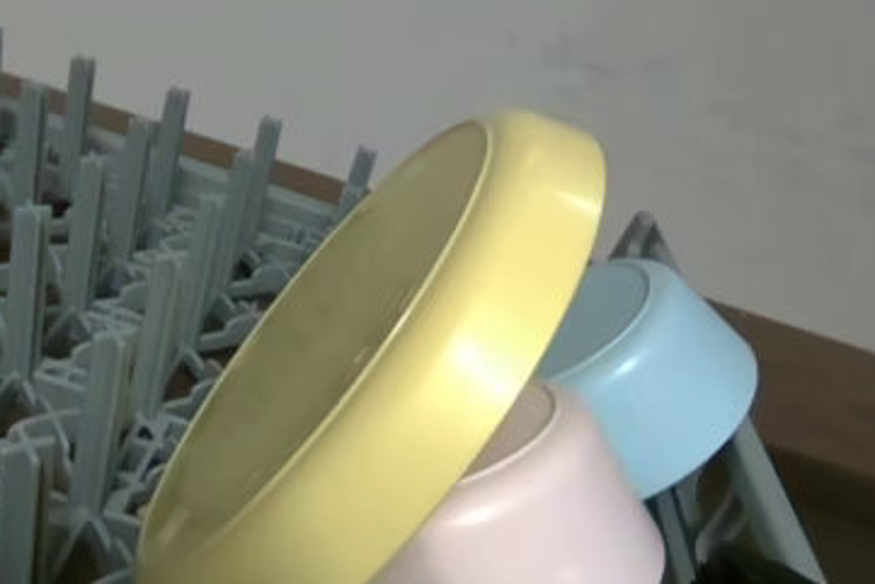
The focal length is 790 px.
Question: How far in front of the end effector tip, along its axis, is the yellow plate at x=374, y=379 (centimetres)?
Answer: Around 5.7 cm forward.

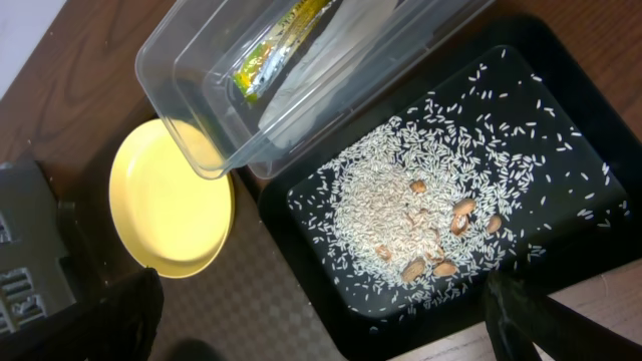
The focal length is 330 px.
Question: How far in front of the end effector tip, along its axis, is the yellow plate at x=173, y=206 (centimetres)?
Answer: Around 27.3 cm forward.

